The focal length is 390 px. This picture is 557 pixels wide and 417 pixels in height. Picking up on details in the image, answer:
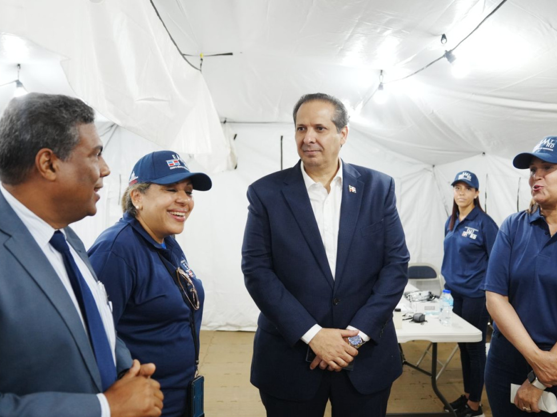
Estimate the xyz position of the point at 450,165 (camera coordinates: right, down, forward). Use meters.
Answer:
(2.34, -0.58, 5.12)

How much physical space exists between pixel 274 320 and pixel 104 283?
0.60 m

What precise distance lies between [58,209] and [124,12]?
958 mm

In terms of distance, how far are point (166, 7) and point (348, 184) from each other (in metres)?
1.60

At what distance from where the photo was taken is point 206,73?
3553mm

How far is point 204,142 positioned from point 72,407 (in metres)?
2.02

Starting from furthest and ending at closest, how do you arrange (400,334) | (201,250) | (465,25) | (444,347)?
(201,250)
(444,347)
(400,334)
(465,25)

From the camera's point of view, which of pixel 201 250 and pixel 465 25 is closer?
pixel 465 25

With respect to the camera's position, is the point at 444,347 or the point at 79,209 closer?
the point at 79,209

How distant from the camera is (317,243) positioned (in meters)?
1.47

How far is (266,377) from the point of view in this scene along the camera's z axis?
58.5 inches

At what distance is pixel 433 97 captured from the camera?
10.6 feet

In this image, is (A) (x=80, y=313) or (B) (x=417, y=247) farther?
(B) (x=417, y=247)

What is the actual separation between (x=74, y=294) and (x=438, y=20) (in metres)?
2.13

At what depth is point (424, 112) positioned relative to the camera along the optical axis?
3.60 meters

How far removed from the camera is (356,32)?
7.61ft

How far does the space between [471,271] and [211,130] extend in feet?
7.87

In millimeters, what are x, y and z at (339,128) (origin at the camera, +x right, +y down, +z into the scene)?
(252, -328, 1569)

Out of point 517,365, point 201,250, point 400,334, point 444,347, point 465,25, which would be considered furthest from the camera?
point 201,250

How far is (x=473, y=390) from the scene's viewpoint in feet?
9.79

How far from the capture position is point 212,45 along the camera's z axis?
2879 millimetres

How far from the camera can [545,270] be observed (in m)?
1.59

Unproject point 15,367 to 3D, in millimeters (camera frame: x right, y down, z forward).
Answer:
(-490, 298, 747)
